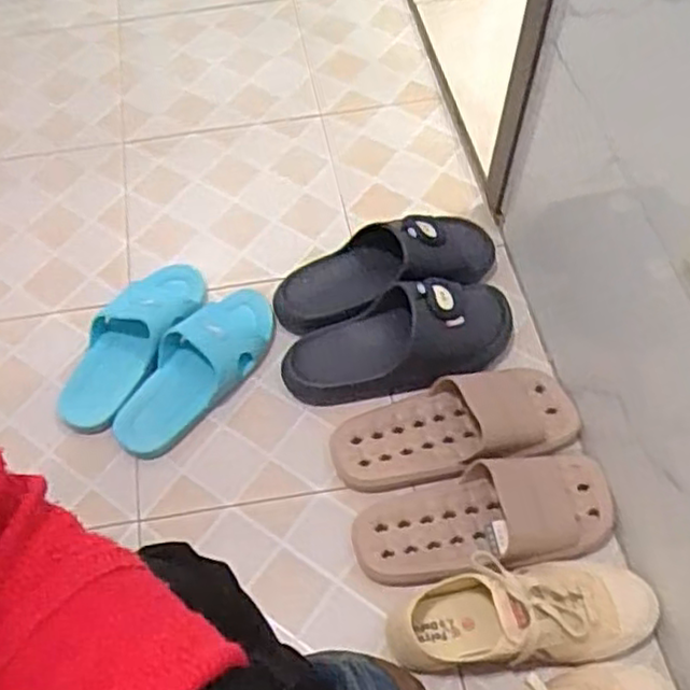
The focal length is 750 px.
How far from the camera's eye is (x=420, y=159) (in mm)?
1105

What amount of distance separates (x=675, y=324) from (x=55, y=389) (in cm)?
74.1

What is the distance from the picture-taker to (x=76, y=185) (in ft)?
3.688

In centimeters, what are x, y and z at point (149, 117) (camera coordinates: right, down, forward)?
(-31.7, -36.7, 121.4)

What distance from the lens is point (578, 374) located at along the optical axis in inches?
36.64

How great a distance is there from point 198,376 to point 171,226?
0.934 feet

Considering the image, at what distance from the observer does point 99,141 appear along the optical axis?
119.9cm

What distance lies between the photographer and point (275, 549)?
799 millimetres

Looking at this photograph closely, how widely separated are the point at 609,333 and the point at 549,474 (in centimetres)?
22.0

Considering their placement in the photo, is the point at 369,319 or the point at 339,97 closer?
the point at 369,319

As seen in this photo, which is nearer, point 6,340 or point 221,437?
point 221,437

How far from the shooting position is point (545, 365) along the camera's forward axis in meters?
0.925

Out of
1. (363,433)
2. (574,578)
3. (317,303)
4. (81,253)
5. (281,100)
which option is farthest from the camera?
(281,100)

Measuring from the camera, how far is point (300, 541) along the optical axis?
802mm

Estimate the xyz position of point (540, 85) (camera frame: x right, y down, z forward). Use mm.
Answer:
(214, -284, 854)

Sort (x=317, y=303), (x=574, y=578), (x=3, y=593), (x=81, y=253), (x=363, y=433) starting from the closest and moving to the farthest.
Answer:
(x=3, y=593)
(x=574, y=578)
(x=363, y=433)
(x=317, y=303)
(x=81, y=253)

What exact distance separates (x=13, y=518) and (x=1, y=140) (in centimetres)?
115.2

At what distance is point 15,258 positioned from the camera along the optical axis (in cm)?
105.0

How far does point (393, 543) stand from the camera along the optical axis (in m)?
0.788

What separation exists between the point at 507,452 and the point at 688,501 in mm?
184

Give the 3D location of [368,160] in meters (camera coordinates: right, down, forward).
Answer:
(0.034, -0.271, 1.128)

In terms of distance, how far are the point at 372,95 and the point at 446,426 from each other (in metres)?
0.602

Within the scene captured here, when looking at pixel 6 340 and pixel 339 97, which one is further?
pixel 339 97
